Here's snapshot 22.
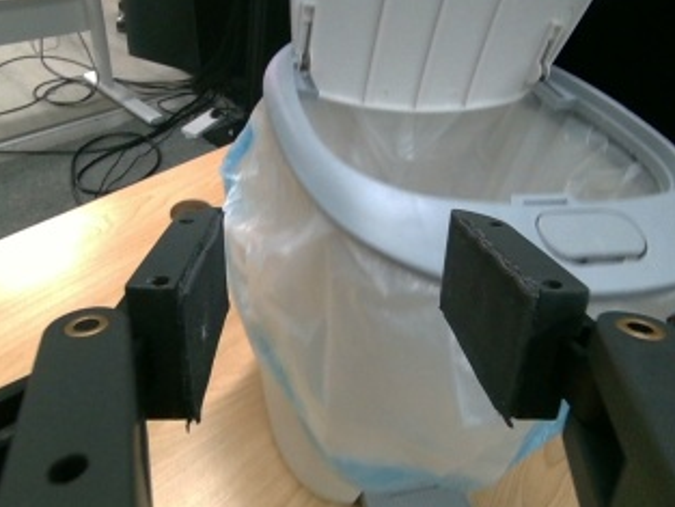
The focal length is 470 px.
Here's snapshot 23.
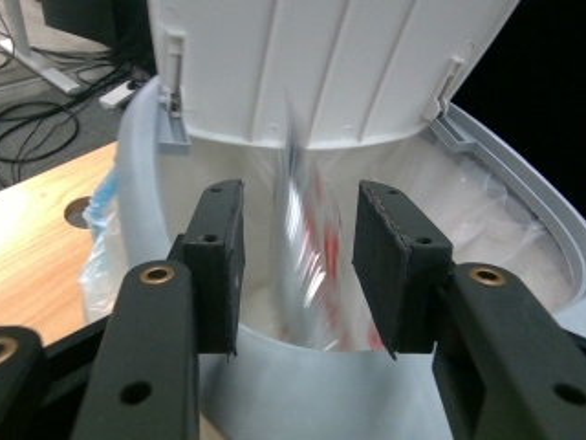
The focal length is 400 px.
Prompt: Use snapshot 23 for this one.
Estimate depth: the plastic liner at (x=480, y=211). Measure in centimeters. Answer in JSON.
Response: {"answer_cm": 21.7}

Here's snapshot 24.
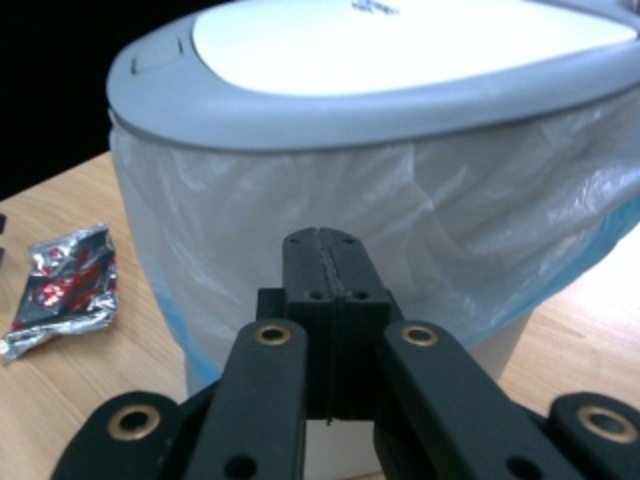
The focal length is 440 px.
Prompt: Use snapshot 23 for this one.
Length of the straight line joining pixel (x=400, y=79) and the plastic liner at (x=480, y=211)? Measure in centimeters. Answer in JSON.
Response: {"answer_cm": 8.2}

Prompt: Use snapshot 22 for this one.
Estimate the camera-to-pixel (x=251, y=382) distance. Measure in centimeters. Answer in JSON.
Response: {"answer_cm": 37.7}

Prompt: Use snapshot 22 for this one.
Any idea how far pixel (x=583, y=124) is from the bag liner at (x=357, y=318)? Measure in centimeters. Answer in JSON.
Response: {"answer_cm": 19.3}

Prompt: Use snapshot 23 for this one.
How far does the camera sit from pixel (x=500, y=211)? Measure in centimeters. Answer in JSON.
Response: {"answer_cm": 20.7}

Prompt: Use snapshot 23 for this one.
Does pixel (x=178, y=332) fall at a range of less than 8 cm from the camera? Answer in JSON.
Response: {"answer": true}

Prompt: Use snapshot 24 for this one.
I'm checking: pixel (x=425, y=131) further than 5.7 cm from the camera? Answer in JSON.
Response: {"answer": true}

